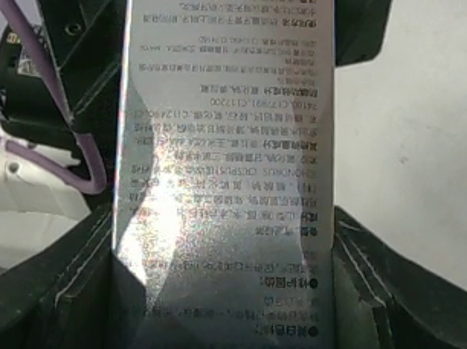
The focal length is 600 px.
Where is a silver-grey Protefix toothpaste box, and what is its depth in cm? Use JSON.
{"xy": [222, 238], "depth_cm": 11.2}
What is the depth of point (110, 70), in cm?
22.0
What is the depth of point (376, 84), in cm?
58.2
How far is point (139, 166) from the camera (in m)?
0.12
